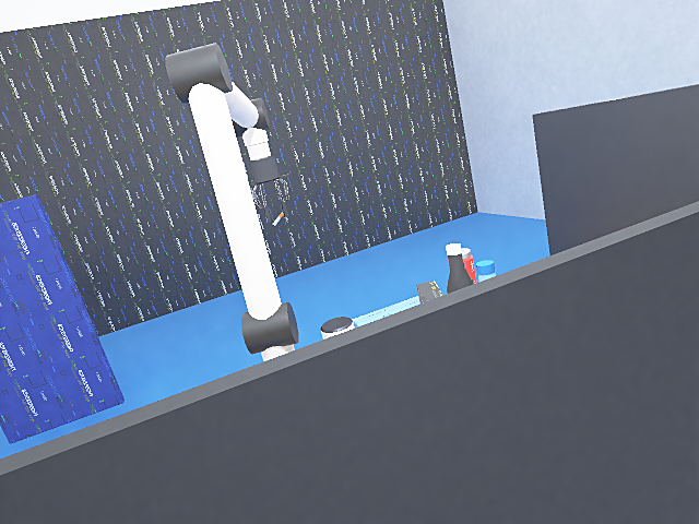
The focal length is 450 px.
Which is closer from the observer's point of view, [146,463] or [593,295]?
[146,463]

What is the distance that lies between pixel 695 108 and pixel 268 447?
95.6 cm

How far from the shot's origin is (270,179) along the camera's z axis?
4.137ft

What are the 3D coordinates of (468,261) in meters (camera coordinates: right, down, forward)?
(0.297, -0.001, 1.130)

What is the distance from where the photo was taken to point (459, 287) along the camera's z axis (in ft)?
3.06

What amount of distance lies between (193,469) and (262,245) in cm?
62.0

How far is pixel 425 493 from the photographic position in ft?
1.09

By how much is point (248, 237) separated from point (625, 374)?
646 mm

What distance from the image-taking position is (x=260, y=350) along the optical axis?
2.895 feet

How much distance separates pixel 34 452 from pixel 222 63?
2.426ft

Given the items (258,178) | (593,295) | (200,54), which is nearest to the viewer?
(593,295)

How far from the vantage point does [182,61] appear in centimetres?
79.3

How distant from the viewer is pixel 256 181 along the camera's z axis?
1271mm

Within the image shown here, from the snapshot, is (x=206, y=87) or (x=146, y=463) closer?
(x=146, y=463)

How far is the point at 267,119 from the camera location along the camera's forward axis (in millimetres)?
1236

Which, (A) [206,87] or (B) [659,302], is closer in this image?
(B) [659,302]

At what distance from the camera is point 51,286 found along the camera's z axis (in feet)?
7.83

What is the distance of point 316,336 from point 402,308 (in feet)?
5.97

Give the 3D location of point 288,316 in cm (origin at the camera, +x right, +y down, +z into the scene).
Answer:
(-11.7, 10.5, 87.3)

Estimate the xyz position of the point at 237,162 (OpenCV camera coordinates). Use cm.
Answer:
(-20.9, -18.6, 83.9)

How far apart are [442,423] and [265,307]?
1.918 feet

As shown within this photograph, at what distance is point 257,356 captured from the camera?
109.78 inches

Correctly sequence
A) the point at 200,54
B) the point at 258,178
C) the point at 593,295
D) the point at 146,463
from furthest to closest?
the point at 258,178 > the point at 200,54 > the point at 593,295 > the point at 146,463
